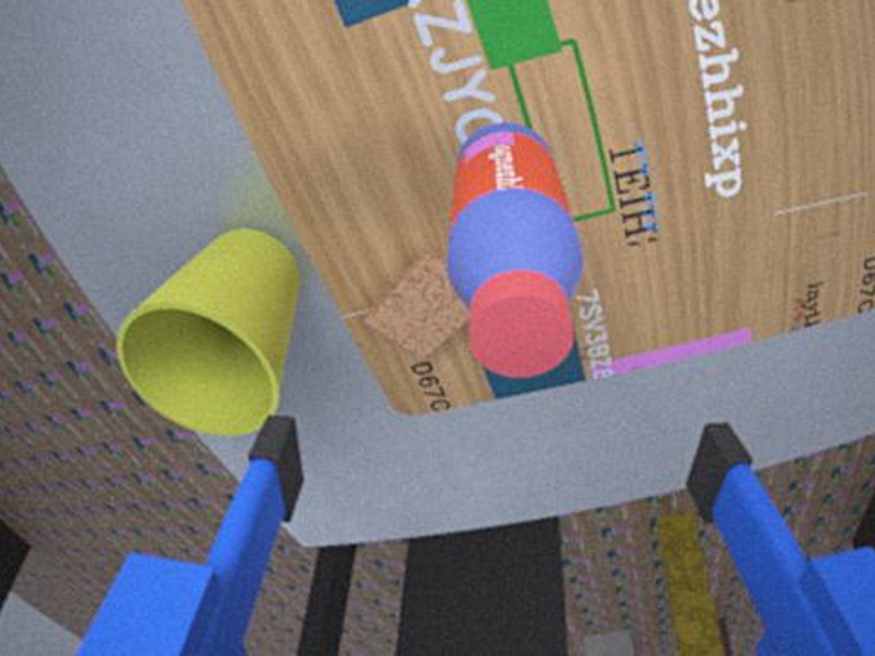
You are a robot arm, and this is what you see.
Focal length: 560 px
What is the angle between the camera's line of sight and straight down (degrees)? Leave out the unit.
38
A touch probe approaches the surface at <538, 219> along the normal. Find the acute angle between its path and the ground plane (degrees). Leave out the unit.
22
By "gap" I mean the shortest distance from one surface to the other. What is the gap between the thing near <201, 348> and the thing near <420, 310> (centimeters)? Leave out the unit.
3.9
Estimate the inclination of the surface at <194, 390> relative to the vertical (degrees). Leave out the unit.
9
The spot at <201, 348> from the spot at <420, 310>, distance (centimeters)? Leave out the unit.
12.3
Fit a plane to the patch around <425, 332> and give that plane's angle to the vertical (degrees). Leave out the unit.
90
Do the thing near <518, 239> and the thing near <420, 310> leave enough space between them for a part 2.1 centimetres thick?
Yes
